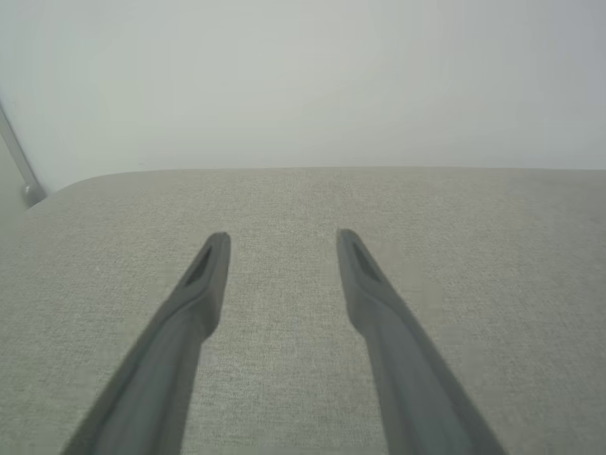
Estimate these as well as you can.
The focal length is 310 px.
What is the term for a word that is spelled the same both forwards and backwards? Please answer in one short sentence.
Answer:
Such a word is called a palindrome.
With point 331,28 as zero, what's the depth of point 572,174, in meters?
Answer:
-0.077 m.
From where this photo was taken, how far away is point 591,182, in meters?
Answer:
0.428 m.
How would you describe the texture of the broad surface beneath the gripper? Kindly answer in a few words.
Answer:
Fine-grained, like woven fabric
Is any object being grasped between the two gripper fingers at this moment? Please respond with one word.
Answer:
No
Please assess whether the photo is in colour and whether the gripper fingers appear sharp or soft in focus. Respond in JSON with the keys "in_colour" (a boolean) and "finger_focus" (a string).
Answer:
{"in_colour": true, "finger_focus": "soft"}
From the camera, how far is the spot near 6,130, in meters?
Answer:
0.657 m.
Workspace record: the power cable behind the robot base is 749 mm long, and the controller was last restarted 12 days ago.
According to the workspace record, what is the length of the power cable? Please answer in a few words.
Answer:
749 mm
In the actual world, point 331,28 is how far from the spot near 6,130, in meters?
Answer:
0.746 m.
